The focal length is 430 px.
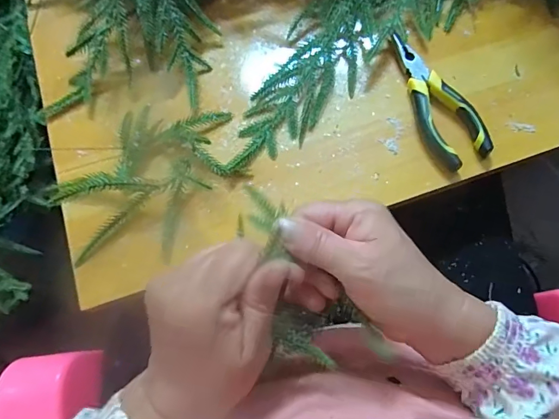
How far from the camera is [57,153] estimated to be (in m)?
0.413

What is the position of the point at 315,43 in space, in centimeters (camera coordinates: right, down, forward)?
(3.6, -15.6, 40.7)

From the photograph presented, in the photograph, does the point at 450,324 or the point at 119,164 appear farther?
the point at 119,164

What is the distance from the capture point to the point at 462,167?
14.42 inches

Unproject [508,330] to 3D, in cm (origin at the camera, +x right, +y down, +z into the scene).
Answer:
(13.0, 6.9, 22.4)

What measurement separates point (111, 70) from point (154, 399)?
29.4 centimetres

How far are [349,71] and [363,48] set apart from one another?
26mm

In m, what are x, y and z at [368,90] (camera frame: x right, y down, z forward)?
(0.086, -0.114, 0.402)

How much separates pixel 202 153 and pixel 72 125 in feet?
0.400

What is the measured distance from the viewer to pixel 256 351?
0.770 ft

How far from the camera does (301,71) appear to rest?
1.335ft

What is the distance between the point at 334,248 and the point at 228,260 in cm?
5.5

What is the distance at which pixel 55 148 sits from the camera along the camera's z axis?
1.363 ft

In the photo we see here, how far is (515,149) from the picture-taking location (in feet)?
1.201

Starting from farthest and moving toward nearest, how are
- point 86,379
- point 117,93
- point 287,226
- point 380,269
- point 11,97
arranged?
point 11,97 → point 117,93 → point 86,379 → point 287,226 → point 380,269

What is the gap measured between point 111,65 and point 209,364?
29.9cm

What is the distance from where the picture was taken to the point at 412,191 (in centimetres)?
36.4

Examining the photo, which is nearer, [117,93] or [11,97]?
[117,93]

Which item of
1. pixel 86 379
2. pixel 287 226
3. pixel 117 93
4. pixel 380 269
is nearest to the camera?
pixel 380 269

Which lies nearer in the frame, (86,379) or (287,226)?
(287,226)

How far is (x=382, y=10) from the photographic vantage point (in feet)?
1.357

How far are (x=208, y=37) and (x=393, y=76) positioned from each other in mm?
183

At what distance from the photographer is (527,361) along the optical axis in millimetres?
221
